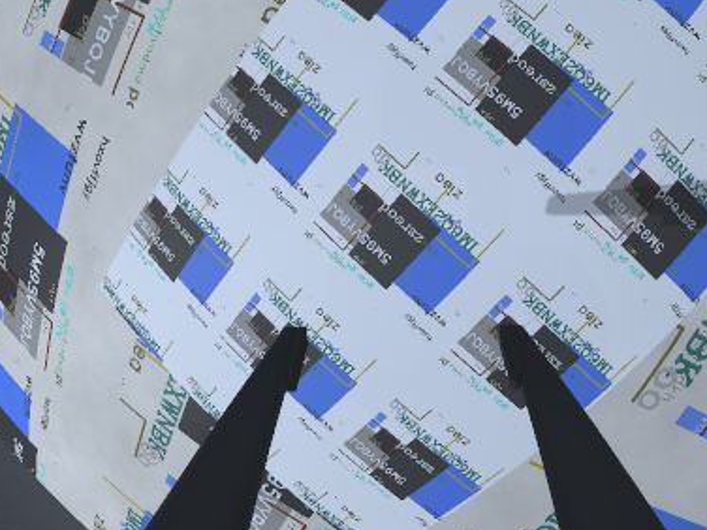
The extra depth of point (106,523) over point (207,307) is 8.4cm.
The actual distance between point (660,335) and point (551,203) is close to 7.1cm.
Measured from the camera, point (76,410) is 28.7cm away.
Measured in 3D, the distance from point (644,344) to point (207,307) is 19.3cm.
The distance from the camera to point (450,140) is 17.7cm.
